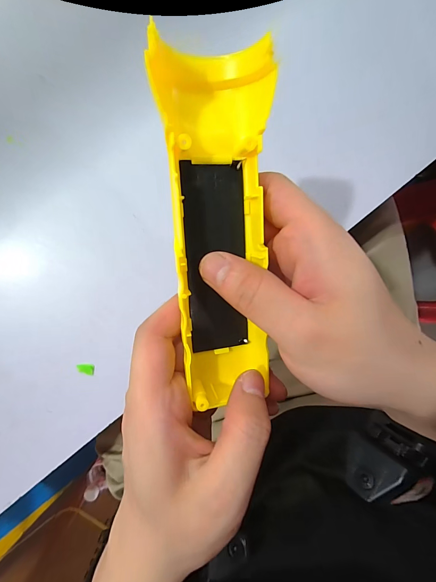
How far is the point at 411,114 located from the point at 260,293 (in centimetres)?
28.7

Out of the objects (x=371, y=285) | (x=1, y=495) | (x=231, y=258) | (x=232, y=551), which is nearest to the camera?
(x=371, y=285)

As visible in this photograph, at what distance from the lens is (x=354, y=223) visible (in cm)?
28.2

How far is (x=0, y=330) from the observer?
27.7cm

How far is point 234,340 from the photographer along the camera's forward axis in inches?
6.24

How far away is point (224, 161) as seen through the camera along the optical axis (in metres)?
0.137

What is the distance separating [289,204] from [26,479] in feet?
1.112

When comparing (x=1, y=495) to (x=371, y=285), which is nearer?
(x=371, y=285)

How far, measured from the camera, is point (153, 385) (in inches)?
5.22

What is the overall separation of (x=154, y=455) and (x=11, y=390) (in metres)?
0.230

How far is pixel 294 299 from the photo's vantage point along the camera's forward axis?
0.125 metres

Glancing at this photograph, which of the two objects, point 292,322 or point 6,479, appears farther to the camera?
point 6,479

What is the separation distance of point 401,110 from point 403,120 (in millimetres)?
11

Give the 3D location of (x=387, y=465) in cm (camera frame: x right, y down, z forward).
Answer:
(9.4, 9.6, 16.3)

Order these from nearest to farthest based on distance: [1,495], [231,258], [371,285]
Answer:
[371,285]
[231,258]
[1,495]

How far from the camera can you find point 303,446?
0.794 feet

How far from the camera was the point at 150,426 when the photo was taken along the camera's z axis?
0.125 metres

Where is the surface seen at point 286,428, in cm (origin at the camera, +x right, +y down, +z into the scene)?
(5.9, 11.8, 25.4)

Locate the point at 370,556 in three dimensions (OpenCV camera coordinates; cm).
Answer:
(9.6, 16.7, 18.6)

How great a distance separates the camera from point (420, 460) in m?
0.170

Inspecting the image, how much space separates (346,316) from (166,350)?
0.268ft

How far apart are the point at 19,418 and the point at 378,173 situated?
0.419m

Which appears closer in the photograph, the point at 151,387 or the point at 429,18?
the point at 151,387
